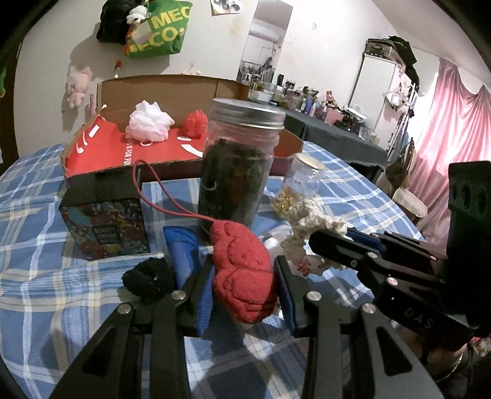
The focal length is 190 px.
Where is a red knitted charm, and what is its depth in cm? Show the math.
Position in the image: (242, 270)
Edge pixels: (215, 272), (273, 270)
Size in pixels = sqrt((273 - 215)**2 + (272 - 270)**2) = 58 px
Real size ~ 3.3 cm
Distance from the camera = focal length * real size / size in pixels = 190 * 3.3 / 58 = 10.8 cm
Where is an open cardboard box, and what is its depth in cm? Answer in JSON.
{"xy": [147, 153], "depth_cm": 28.4}
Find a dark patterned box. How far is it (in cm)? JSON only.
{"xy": [104, 224], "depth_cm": 11.0}
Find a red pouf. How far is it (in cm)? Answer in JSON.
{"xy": [195, 123], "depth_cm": 35.5}
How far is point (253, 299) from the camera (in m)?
0.09
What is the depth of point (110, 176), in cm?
11.8
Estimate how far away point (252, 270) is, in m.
0.10
